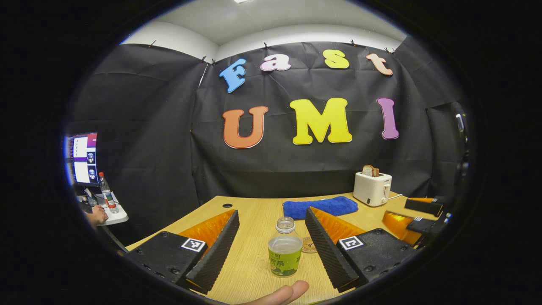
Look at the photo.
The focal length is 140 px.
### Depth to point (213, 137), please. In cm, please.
About 73.2 cm.

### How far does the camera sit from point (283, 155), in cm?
Depth: 65.8 cm.

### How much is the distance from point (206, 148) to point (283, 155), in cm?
Approximately 45.0 cm.

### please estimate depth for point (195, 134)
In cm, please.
The depth is 73.5 cm.

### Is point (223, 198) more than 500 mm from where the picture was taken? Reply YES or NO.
YES.

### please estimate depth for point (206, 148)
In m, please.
Depth: 0.730 m.

